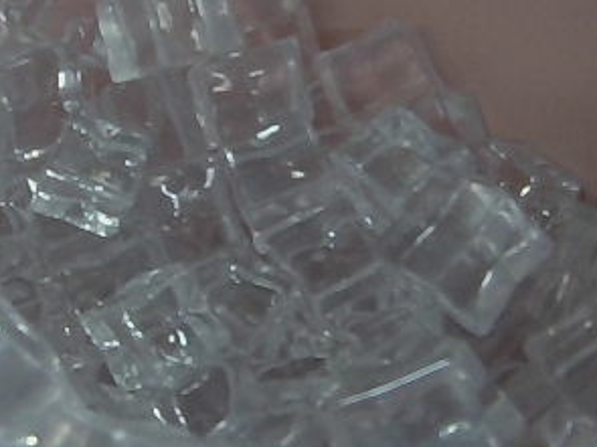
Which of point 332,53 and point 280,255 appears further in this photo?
point 332,53

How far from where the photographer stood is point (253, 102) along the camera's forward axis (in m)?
0.211

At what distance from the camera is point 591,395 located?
0.557 feet

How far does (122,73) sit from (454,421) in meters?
0.108

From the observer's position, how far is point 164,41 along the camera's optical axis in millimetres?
209

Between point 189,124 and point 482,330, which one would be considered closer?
point 482,330

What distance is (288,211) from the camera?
0.658ft

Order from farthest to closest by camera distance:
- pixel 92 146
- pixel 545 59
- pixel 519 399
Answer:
pixel 545 59 → pixel 92 146 → pixel 519 399

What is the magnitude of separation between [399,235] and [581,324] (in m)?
0.040

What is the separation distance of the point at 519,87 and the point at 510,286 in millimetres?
60

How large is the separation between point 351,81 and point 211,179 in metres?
0.043

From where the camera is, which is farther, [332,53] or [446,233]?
[332,53]

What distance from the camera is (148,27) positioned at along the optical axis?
20.9 centimetres

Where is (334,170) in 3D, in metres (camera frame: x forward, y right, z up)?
(0.202, 0.008, 0.011)

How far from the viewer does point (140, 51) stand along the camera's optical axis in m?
0.209

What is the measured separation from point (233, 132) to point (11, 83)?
0.050 m

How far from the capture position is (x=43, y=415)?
0.439 feet

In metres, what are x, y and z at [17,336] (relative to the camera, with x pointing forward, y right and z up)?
(0.137, -0.042, -0.017)

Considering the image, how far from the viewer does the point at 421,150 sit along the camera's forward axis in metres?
0.201

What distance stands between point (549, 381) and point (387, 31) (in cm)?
9.5

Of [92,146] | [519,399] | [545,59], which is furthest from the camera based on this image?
[545,59]

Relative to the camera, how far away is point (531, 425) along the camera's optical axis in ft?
0.554

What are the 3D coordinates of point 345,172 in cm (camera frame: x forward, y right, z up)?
(20.1, 1.0, 1.1)
